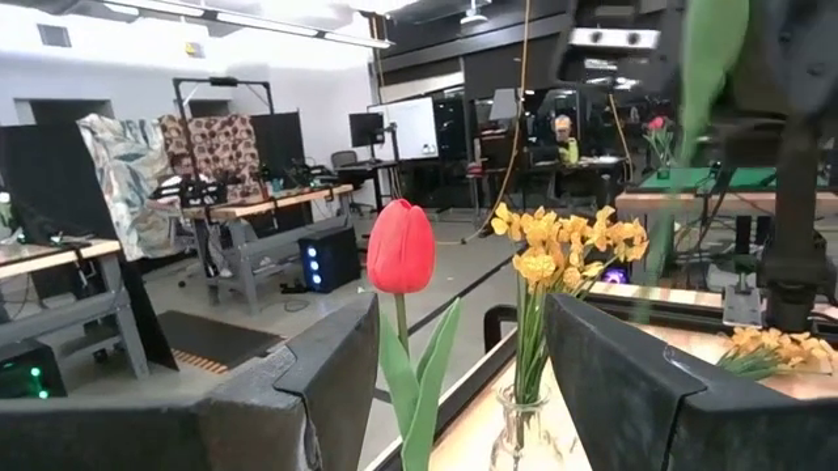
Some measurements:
Actual length of the red bloom at x=402, y=246, please. Round it.

Around 5 cm, longest side.

How broad is the red bloom at x=402, y=246? Round it.

Maybe 3 cm.

Depth reading at the red bloom at x=402, y=246? Round it.

21 cm, roughly.

